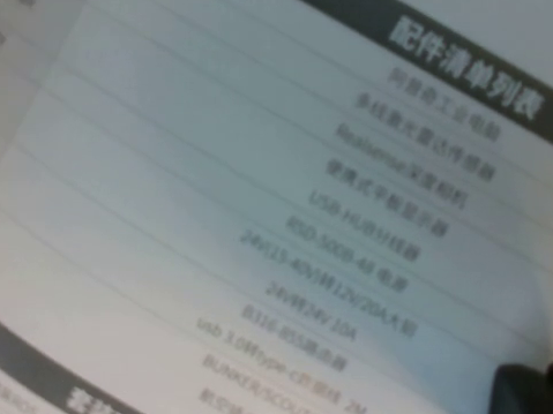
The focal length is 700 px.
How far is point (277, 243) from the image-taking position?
12.1 cm

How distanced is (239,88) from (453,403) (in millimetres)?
65

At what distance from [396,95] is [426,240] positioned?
0.081 feet

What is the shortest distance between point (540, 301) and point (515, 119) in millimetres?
30

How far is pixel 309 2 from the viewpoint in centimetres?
11.7

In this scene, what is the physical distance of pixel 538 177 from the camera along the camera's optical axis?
115 mm

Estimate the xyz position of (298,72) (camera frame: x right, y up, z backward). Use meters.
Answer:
(0.004, 0.023, -0.118)

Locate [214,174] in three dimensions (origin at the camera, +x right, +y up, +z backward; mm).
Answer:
(-11, 6, -122)

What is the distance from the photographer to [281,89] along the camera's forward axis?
11.8 cm

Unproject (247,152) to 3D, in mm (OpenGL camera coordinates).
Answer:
(-5, 9, -120)

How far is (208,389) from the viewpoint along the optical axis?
0.413 ft

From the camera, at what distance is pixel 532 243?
0.380 feet

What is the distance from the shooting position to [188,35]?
0.12 metres

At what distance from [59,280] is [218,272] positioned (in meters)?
0.03

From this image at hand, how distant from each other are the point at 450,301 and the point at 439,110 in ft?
0.10

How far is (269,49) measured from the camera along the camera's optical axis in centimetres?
11.8

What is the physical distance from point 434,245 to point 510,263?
0.041 feet

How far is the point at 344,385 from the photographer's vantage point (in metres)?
0.12
